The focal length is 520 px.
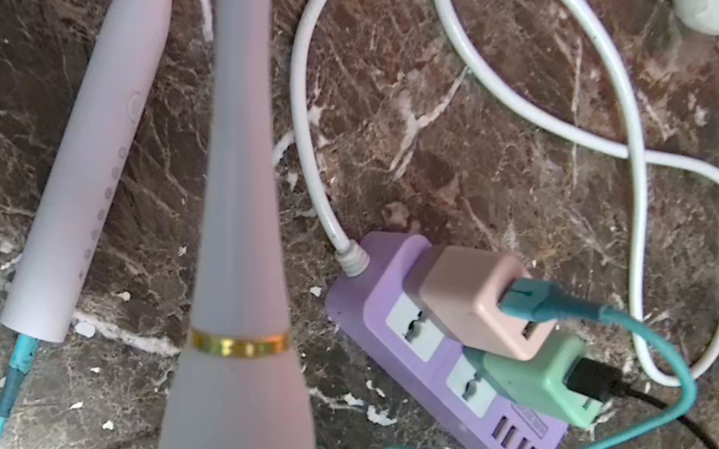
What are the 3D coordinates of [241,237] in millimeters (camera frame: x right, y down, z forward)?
(-14, 1, 61)

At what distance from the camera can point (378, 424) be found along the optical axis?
0.281 meters

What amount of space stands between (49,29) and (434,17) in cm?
18.6

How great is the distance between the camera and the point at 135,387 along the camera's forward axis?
203mm

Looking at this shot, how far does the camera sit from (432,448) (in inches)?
11.97

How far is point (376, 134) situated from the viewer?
275 millimetres

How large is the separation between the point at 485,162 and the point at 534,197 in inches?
1.70

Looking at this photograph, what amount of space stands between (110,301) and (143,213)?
37mm

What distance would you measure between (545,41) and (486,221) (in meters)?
0.099

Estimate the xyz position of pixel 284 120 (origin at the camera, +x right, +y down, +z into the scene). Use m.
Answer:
(-0.036, -0.044, 0.244)

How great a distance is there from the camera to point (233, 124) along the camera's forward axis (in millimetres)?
65

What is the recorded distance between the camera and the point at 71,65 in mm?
190

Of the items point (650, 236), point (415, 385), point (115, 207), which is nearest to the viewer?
point (115, 207)

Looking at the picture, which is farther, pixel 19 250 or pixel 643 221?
pixel 643 221

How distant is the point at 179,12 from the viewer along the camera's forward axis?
21.6 cm

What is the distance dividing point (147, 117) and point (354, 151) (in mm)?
102

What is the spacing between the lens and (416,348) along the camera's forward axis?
9.97 inches

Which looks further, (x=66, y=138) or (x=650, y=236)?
(x=650, y=236)

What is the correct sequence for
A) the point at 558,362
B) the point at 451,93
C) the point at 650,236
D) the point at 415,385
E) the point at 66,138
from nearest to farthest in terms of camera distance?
1. the point at 66,138
2. the point at 558,362
3. the point at 415,385
4. the point at 451,93
5. the point at 650,236

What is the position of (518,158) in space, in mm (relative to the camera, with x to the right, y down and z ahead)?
(83, -32, 333)

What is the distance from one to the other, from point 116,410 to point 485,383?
7.23 inches

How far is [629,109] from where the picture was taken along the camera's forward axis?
34.9 cm
